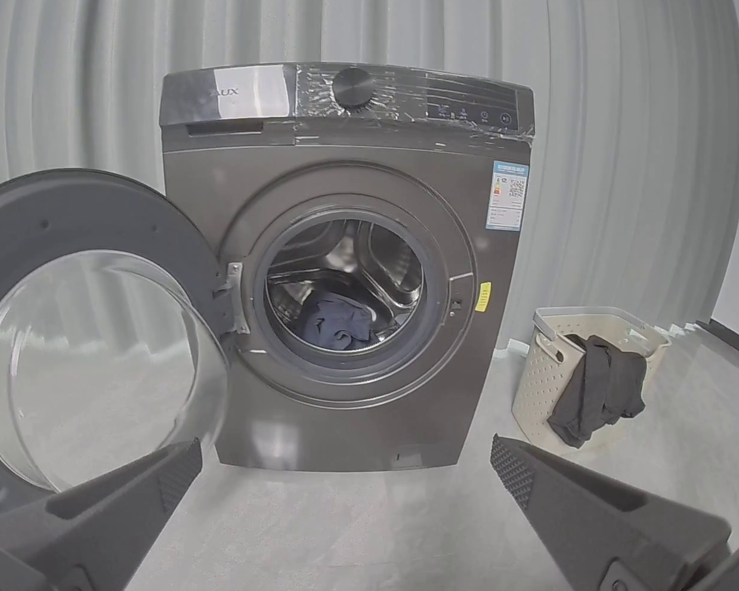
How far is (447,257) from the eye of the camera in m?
0.519

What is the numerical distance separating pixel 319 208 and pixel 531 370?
740mm

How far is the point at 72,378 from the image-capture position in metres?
0.830

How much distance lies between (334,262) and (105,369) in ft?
3.269

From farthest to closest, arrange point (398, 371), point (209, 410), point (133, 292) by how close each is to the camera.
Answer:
point (133, 292)
point (398, 371)
point (209, 410)

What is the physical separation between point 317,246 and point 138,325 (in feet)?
2.723

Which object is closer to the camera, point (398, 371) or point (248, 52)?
point (398, 371)

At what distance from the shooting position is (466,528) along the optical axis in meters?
0.585

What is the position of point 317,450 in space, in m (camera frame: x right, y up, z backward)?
(-0.114, -0.354, -0.656)

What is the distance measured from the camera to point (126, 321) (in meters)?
0.990

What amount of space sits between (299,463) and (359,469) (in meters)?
0.145

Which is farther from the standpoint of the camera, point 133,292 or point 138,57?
point 133,292

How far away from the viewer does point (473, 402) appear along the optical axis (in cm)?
64.5

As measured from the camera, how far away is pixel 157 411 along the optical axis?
0.800 metres

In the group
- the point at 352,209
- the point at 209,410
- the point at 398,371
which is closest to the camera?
the point at 209,410

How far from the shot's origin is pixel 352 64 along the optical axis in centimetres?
38.2

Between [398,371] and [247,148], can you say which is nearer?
[247,148]

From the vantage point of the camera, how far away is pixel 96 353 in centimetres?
99.4

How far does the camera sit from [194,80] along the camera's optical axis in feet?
1.168

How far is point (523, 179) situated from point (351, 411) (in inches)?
21.18

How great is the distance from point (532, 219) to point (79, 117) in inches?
65.01

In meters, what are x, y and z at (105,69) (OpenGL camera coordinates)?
(-0.858, 0.754, -0.652)

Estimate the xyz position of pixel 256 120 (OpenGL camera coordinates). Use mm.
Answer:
(-158, 251, -385)
